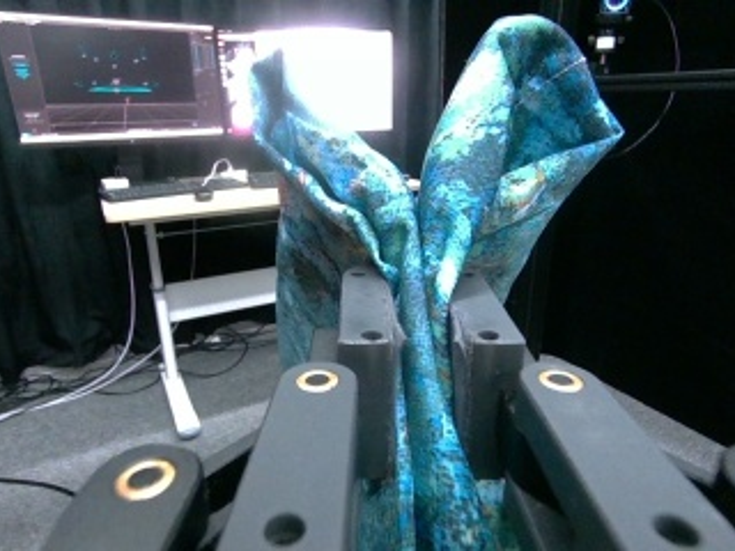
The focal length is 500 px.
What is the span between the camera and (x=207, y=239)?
189.7 cm

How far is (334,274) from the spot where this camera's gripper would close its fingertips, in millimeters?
22

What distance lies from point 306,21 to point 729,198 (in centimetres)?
149.2

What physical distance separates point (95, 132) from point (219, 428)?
3.228 ft

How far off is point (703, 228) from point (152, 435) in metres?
1.605

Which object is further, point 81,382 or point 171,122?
point 81,382

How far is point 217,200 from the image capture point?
4.623 ft

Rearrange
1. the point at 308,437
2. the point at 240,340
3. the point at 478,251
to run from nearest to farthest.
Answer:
the point at 308,437 < the point at 478,251 < the point at 240,340

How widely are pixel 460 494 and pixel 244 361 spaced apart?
78.75 inches

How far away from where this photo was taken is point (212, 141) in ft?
5.822

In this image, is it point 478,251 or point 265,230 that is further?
point 265,230

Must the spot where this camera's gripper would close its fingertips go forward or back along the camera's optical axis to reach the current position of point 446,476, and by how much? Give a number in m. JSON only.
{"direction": "back", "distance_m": 0.031}

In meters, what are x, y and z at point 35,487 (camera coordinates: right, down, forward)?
(-0.891, 0.570, 1.311)

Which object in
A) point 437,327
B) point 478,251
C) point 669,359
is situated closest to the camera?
point 437,327

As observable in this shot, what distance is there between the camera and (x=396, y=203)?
4.02 inches

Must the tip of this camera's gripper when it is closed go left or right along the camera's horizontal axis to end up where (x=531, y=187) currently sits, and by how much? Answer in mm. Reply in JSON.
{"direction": "right", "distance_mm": 30}

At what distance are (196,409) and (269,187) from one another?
0.790 metres

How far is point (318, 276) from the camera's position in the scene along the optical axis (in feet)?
0.437

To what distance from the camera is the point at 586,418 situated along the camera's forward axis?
0.065 metres

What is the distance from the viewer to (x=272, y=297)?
194.2 cm

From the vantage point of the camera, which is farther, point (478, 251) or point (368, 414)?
point (478, 251)

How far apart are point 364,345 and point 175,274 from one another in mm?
1931

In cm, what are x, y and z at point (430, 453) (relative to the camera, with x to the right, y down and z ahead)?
(1.1, 3.0, 8.5)

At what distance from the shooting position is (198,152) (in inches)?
68.92

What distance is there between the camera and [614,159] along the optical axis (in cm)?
131.5

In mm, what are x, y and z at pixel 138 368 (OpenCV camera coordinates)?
(-874, 355, 1884)

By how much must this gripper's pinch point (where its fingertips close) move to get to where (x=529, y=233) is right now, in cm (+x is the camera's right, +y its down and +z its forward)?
(3.2, -1.8, 1.1)
